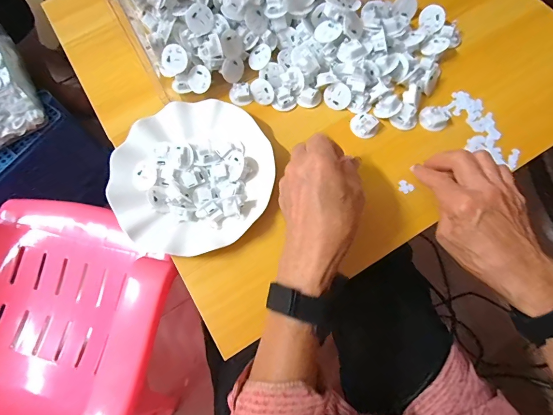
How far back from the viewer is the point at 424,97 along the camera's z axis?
431 millimetres

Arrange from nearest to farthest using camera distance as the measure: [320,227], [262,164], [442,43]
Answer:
[320,227] < [262,164] < [442,43]

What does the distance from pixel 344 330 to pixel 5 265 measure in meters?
0.601

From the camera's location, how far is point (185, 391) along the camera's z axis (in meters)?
0.851

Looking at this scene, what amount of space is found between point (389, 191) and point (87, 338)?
22.89 inches

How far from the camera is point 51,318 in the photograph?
2.005 ft

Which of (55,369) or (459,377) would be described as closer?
(459,377)

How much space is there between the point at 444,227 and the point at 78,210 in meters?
0.656

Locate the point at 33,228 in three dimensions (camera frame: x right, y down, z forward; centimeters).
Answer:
(-45.9, 3.9, 63.5)

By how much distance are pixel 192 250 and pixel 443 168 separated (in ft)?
0.899

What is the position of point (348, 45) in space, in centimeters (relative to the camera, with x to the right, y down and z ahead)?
(8.5, -19.3, 41.0)

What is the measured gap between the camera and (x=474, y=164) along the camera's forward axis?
1.108 ft

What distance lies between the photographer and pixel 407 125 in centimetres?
41.3

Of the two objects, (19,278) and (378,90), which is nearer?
(378,90)

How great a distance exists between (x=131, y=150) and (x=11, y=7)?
69.7 centimetres

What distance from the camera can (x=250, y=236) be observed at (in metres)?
0.379

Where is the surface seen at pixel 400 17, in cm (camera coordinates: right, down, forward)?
(16.6, -25.5, 46.4)

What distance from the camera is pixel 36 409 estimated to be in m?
0.524

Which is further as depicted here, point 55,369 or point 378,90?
point 55,369

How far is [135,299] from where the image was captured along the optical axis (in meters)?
0.695

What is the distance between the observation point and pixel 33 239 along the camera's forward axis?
623 mm

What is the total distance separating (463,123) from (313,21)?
22.0 centimetres

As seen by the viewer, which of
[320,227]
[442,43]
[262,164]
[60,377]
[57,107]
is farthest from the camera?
[57,107]
